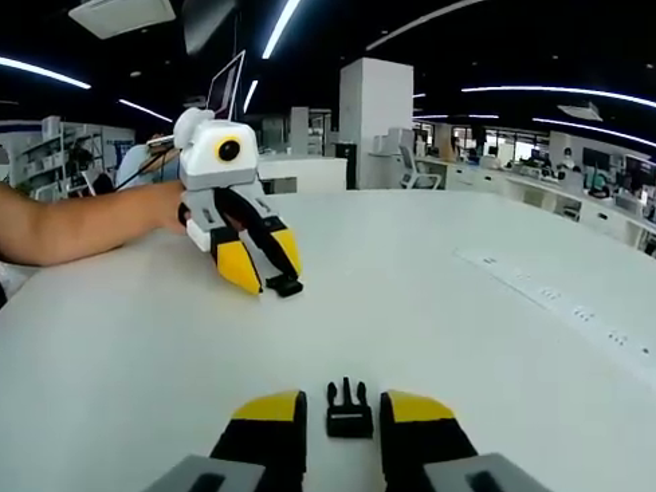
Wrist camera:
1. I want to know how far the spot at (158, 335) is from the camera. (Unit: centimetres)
17.5 centimetres
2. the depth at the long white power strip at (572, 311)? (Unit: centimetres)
19.3 centimetres
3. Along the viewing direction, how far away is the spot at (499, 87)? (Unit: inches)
150.0 inches
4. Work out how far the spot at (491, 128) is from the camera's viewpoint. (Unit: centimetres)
469.7 centimetres
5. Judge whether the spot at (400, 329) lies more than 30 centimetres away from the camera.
nope
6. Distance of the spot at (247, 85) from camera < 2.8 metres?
nope
